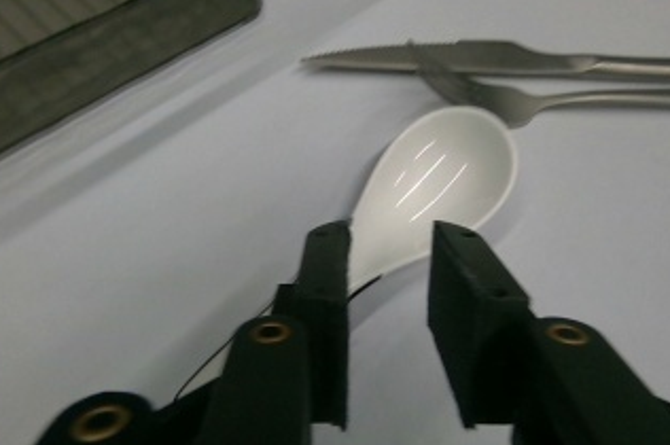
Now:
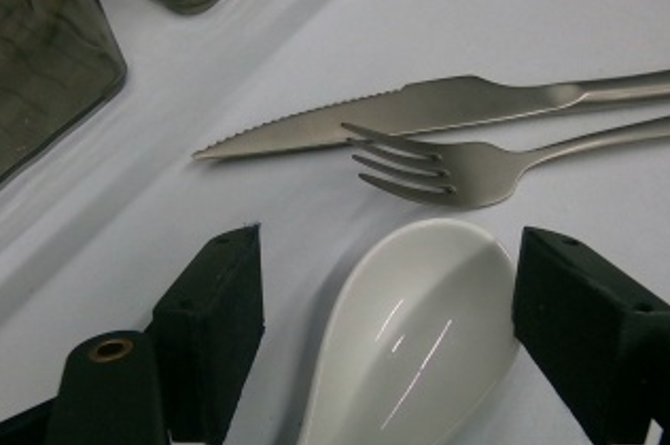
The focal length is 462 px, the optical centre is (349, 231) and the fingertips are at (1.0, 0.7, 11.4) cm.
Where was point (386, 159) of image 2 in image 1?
[438, 84]
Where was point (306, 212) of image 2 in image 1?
[375, 109]
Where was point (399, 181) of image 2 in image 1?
[445, 96]
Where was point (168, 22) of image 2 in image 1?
out of view
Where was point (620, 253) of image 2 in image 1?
[602, 175]
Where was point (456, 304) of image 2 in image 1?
[471, 157]
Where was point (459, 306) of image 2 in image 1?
[472, 158]
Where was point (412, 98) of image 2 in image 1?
[462, 50]
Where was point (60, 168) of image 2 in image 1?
[209, 59]
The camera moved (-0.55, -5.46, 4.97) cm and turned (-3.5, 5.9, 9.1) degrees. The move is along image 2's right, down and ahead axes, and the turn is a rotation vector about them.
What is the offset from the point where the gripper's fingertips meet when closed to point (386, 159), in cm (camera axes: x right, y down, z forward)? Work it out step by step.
Match in image 1: (438, 84)
Lens distortion: small
Corrected for the turn = (438, 84) rotated by (3.5, -5.9, -9.1) degrees = (364, 46)
Shift in y = 46 - 159 = -113 px
Pixels from centre = 46 - 231 = -185 px
Depth = (focal length * move down - pixels from centre * move ahead) / shift = (462 * (-5.46) - (-185) * 4.97) / (-113) = (-2522.52 - (-919.45)) / (-113) = -1603.07 / (-113) = 14.2 cm
Right of the camera = (x - centre x) * depth / focal length = (386 - 349) * 14.2 / 462 = 1.1 cm
Down from the camera = (y - centre y) * depth / focal length = (159 - 231) * 14.2 / 462 = -2.2 cm
Offset = (right, down, depth) - fingertips = (1.1, -2.2, 14.2) - (1.0, 0.7, 11.4) = (0.1, -2.9, 2.8) cm
If I closed now, would that point be between the fingertips? no
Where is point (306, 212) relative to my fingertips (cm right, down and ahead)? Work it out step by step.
Match in image 1: (375, 109)
Lens distortion: small
Corrected for the turn = (375, 109) rotated by (3.5, -5.9, -9.1) degrees = (305, 79)
Shift in y = 79 - 212 = -133 px
Pixels from centre = 79 - 231 = -152 px
Depth = (focal length * move down - pixels from centre * move ahead) / shift = (462 * (-5.46) - (-152) * 4.97) / (-133) = (-2522.52 - (-755.44)) / (-133) = -1767.08 / (-133) = 13.3 cm
Right of the camera = (x - centre x) * depth / focal length = (306 - 349) * 13.3 / 462 = -1.2 cm
Down from the camera = (y - centre y) * depth / focal length = (212 - 231) * 13.3 / 462 = -0.5 cm
Offset = (right, down, depth) - fingertips = (-1.2, -0.5, 13.3) - (1.0, 0.7, 11.4) = (-2.2, -1.2, 1.9) cm
If I closed now, would that point be between the fingertips? no
